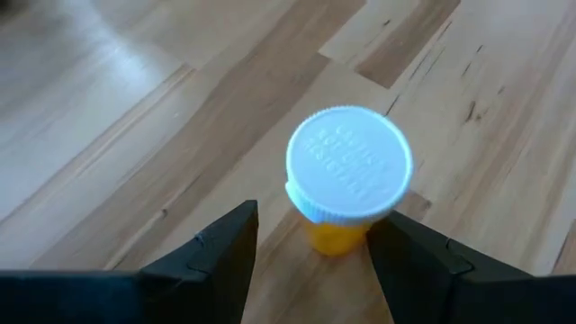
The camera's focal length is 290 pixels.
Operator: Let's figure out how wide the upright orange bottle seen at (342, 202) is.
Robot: I'd put it at 2.8 cm.
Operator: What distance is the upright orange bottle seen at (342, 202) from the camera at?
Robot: It's roughly 5.8 cm from the lens.
